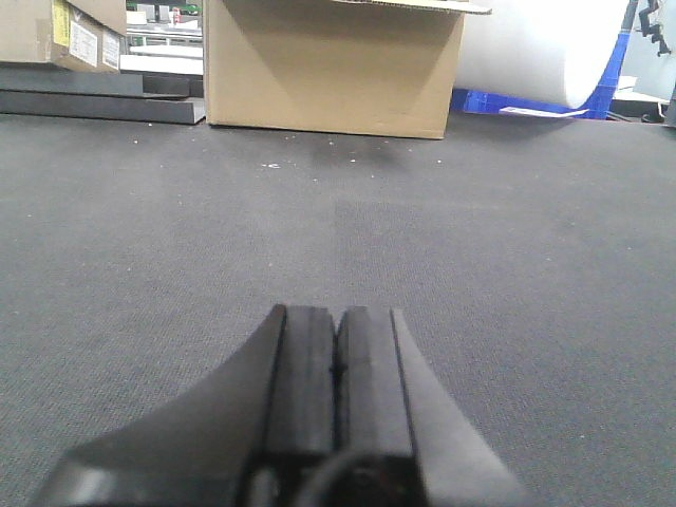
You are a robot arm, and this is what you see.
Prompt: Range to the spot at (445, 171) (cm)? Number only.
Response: 77.2

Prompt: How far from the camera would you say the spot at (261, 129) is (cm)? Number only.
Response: 93.5

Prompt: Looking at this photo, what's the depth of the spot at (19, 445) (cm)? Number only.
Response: 25.7

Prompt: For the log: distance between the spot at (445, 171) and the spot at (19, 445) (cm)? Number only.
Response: 63.9

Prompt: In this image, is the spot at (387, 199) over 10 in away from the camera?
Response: yes

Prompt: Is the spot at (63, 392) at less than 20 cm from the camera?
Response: no

